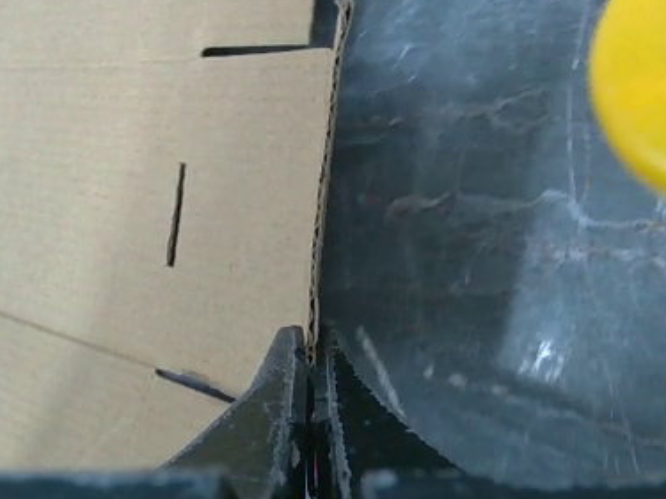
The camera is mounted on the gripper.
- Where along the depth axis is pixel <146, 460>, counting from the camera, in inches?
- Close to 7.6 in.
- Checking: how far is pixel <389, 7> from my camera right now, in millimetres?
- I'd estimate 181 mm.
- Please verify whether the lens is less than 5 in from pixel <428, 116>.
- No.
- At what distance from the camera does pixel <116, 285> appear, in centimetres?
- I'd say 21.0 cm.
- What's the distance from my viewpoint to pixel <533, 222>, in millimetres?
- About 154 mm from the camera.
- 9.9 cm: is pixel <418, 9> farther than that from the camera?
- Yes.
